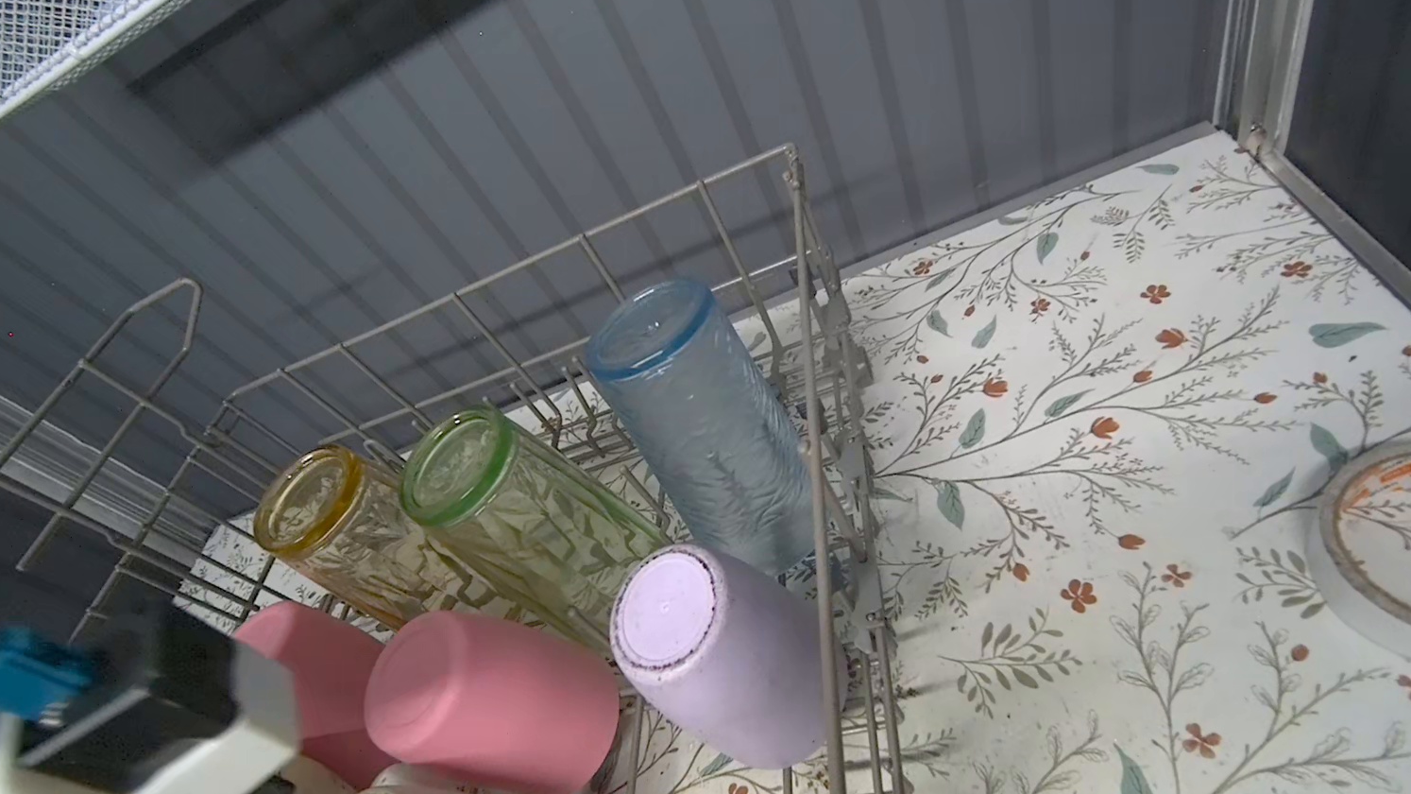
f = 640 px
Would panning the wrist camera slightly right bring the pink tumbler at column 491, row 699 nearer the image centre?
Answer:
No.
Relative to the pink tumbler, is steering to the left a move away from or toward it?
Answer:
Toward.
